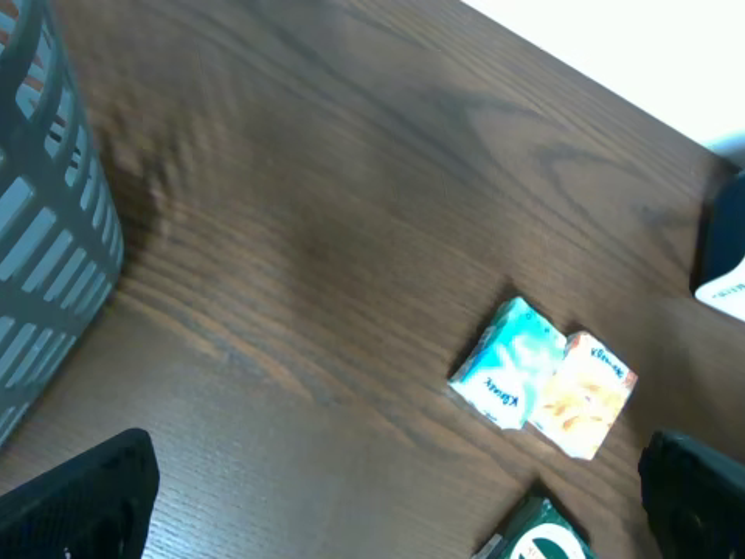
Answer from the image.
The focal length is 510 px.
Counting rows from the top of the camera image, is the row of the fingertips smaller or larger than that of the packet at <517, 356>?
larger

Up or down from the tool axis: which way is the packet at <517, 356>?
down

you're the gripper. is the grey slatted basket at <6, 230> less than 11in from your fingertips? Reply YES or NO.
YES

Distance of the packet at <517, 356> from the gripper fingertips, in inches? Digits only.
9.9

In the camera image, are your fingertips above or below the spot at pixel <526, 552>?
above

